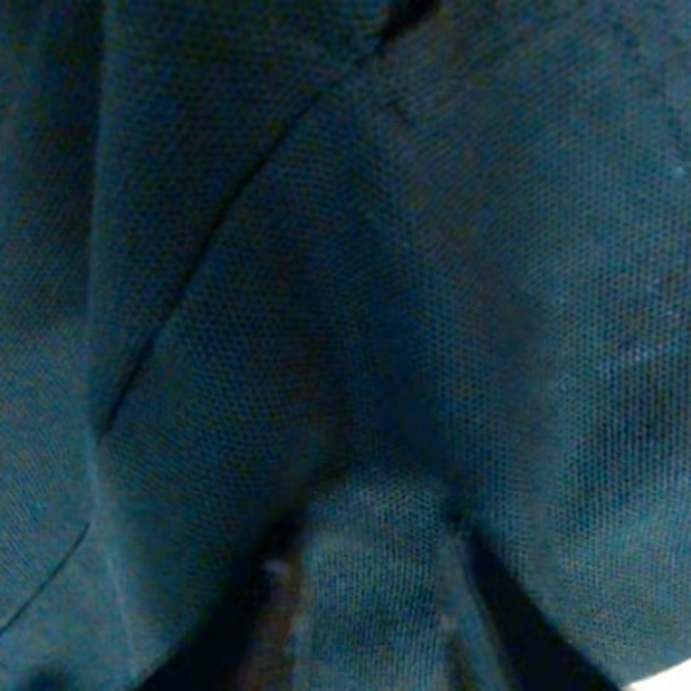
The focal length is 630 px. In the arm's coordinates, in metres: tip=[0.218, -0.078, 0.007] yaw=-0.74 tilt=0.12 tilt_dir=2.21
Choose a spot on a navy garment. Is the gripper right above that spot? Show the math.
Navy garment: pixel (471, 279)
Where the gripper would land: (372, 540)
Offset right in the image ~ 0.013 m
Offset up in the image ~ 0.042 m
Image right, in the arm's axes = (cos(yaw), sin(yaw)) = (cos(-0.74), sin(-0.74)) = (0.738, -0.674)
Image up, in the arm's axes = (-sin(yaw), cos(yaw)) = (0.674, 0.738)
Move = offset right * image right + offset up * image up = 0.013 * (0.738, -0.674) + 0.042 * (0.674, 0.738) = (0.038, 0.022) m
Goal = tip + move = (0.218, -0.078) + (0.038, 0.022) = (0.256, -0.056) m
Distance to move = sqrt(0.038**2 + 0.022**2) = 0.044 m
Lined up (within 0.02 m)? 0.044 >= 0.02, so no
